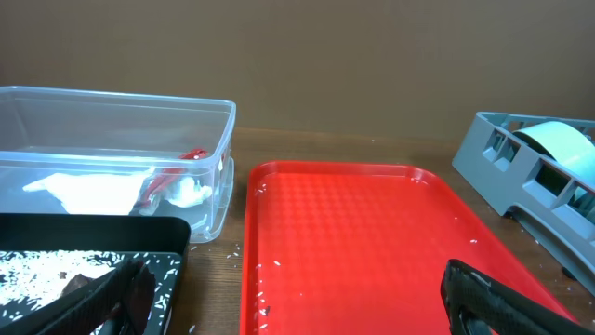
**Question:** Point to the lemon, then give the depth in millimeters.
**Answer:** Not in the image.

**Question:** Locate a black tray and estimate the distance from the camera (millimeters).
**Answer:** 93,233, 293mm

